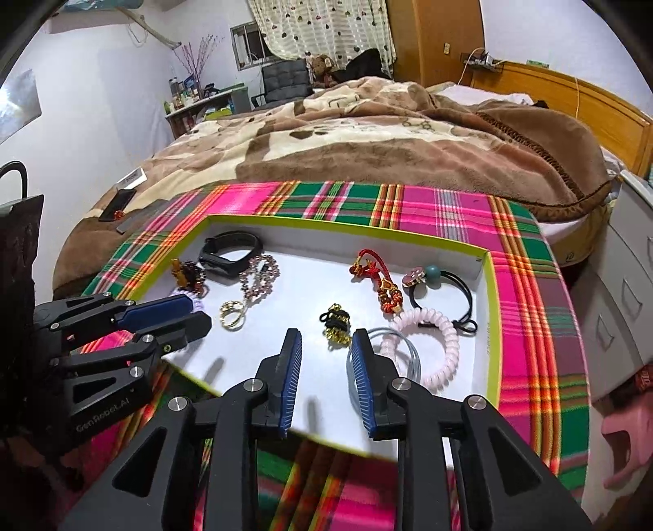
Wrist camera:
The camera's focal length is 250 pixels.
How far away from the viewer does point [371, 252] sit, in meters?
0.203 meters

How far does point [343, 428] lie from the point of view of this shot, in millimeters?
126 millimeters

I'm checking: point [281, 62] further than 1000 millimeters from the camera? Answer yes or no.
yes

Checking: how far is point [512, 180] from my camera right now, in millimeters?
401 millimeters

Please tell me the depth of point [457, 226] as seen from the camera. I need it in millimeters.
236 millimeters

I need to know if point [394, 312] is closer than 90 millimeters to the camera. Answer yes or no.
no

